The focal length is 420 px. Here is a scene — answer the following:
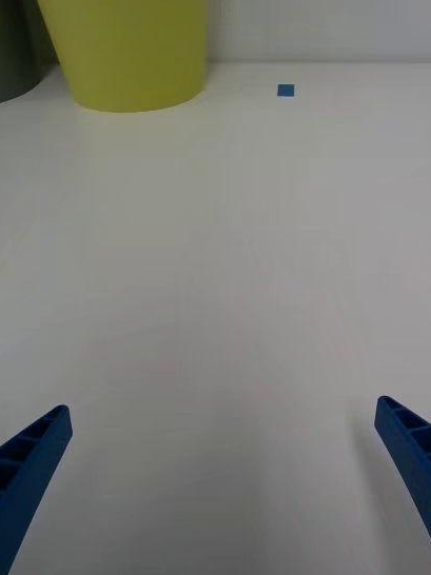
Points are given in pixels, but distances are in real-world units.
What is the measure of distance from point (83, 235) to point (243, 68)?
1.219 ft

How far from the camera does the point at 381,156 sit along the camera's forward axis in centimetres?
35.7

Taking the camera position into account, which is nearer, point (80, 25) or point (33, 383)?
point (33, 383)

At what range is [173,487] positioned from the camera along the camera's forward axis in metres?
0.162

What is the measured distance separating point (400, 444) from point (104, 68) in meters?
0.425

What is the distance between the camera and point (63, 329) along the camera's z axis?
22.4 centimetres

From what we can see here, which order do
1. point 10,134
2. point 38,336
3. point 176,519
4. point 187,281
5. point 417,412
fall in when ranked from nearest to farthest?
point 176,519 < point 417,412 < point 38,336 < point 187,281 < point 10,134

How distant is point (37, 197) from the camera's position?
324 millimetres

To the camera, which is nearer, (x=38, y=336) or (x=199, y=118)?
(x=38, y=336)

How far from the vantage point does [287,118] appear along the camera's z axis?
1.375 feet

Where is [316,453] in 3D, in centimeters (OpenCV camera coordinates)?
(4.2, 6.9, 17.0)

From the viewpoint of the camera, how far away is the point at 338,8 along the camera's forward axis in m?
0.506

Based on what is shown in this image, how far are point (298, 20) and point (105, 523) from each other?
576mm

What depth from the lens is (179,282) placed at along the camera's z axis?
9.76 inches

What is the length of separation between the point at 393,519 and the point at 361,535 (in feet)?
0.046

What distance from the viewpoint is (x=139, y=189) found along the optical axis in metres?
0.327

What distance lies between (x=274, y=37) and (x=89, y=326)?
0.482m

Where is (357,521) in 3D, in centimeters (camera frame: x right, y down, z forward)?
(5.3, 8.7, 15.0)

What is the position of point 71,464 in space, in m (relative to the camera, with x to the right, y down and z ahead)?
(-0.060, 0.074, 0.170)

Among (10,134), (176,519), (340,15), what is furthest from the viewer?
(340,15)

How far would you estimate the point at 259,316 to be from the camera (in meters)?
0.226

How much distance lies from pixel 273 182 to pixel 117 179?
12.6 cm

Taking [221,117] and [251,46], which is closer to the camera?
[221,117]
